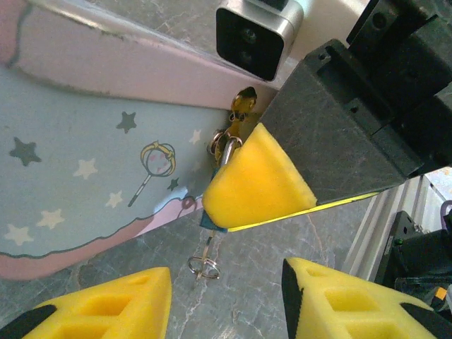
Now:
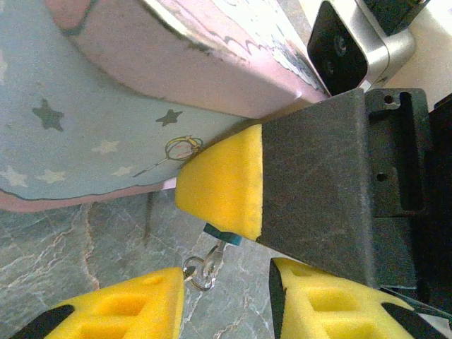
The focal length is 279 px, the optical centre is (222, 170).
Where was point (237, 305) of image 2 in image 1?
[226, 320]
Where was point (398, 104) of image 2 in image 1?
moved
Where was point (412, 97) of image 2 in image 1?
moved
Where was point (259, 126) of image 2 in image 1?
moved
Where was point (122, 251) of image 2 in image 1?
hidden
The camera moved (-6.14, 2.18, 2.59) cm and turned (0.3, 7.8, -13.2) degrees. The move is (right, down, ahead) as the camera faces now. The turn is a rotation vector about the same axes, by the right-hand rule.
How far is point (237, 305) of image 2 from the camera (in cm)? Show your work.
Same point in image 1: (226, 320)
Lens distortion: small
Corrected for the turn = (226, 320) rotated by (-0.3, -7.8, 13.2) degrees = (153, 317)
Parallax in x = 153 - 237 = -84 px
Pixels from centre = 153 - 222 = -69 px
Depth = (focal length * move right - pixels from centre * move ahead) / parallax = (279 * (-6.14) - (-69) * 2.59) / (-84) = (-1713.06 - (-178.71)) / (-84) = -1534.35 / (-84) = 18.3 cm
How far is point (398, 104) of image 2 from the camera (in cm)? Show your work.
Same point in image 1: it moved, so can't triangulate
Depth ≈ 8.9 cm
